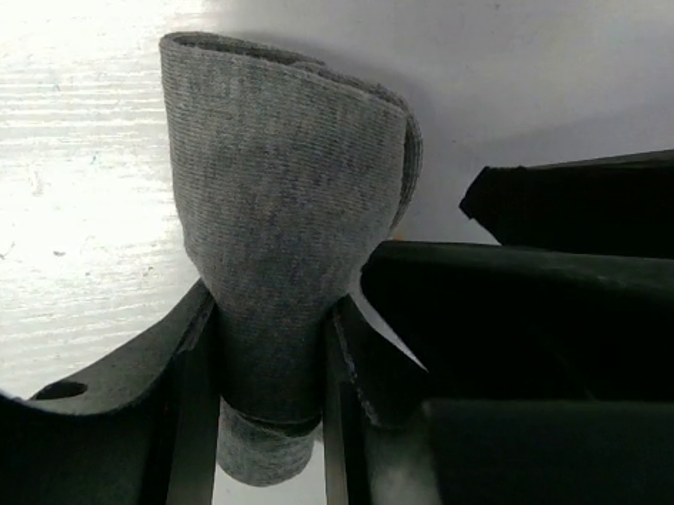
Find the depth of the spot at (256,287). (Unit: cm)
The depth is 11.9cm.
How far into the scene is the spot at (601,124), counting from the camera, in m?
I'd estimate 0.165m.
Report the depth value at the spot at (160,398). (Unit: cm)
About 7.3cm.
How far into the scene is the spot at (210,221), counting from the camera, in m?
Looks like 0.115m.
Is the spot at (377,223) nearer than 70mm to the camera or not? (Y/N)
N
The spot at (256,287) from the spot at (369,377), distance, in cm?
About 4.3cm apart.
